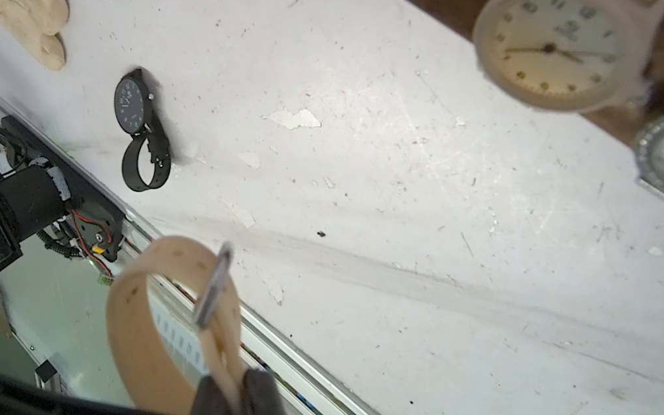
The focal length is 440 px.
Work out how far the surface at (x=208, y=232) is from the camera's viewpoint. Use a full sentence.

The camera sees the surface at (x=208, y=232) at a depth of 344 millimetres.

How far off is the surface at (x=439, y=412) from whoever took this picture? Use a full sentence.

From the viewpoint of this photo, the surface at (x=439, y=412) is 312 millimetres away.

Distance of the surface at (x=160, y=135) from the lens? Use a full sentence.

Judging by eye, the surface at (x=160, y=135) is 310 millimetres from the camera.

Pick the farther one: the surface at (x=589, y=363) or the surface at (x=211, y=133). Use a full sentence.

Of the surface at (x=589, y=363) and the surface at (x=211, y=133), the camera is farther from the surface at (x=211, y=133).

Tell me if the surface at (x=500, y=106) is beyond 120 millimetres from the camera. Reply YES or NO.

YES

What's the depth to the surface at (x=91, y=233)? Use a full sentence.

Looking through the camera, the surface at (x=91, y=233) is about 432 millimetres away.

